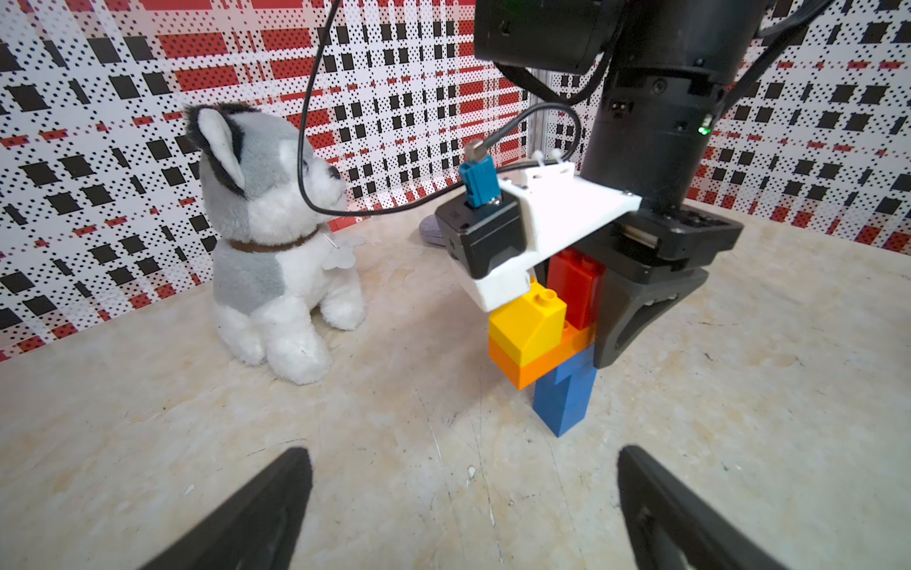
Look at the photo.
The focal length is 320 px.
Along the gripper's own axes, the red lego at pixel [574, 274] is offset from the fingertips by 0.068 meters to the right, 0.005 meters up and 0.110 meters forward.
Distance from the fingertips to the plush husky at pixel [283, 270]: 0.267 meters.
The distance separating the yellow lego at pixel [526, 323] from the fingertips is 0.094 meters.
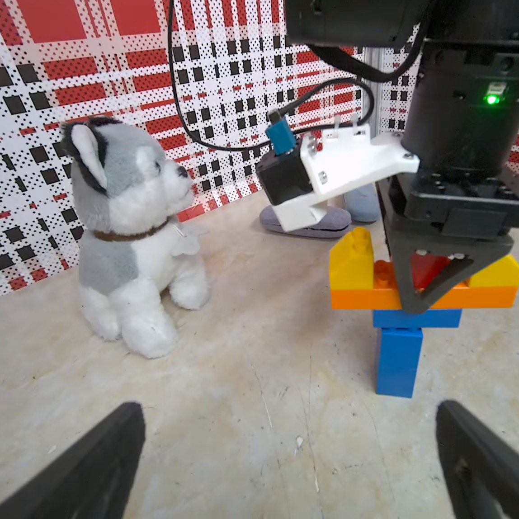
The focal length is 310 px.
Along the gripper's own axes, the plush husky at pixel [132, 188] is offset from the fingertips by 0.147 meters to the left, 0.001 meters up and 0.220 meters forward.
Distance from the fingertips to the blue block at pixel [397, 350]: 0.182 meters.
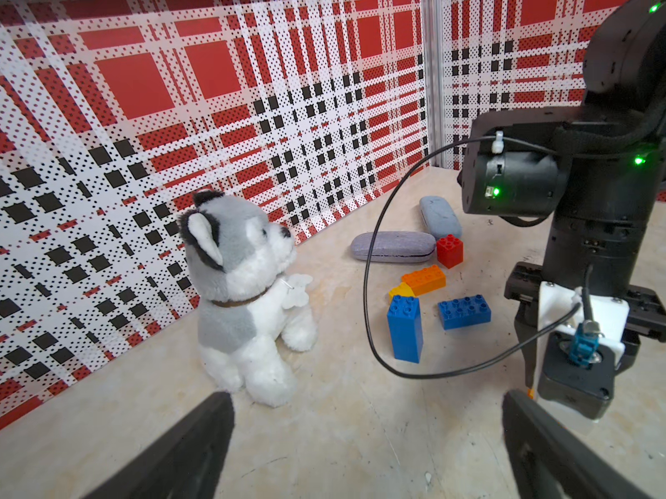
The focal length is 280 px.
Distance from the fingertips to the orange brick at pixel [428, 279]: 0.361 meters.
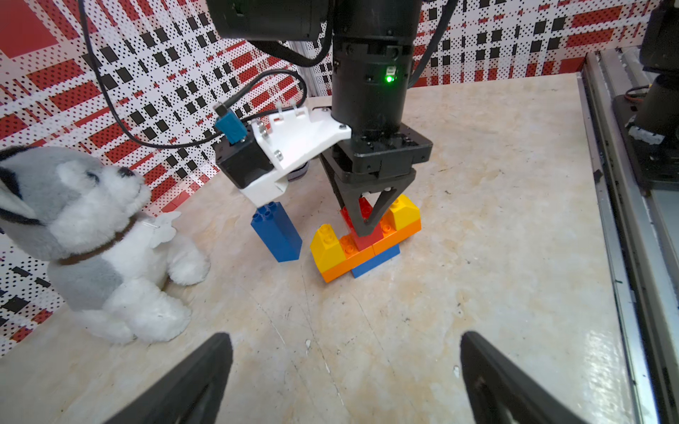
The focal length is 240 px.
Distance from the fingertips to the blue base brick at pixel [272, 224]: 0.218 meters.
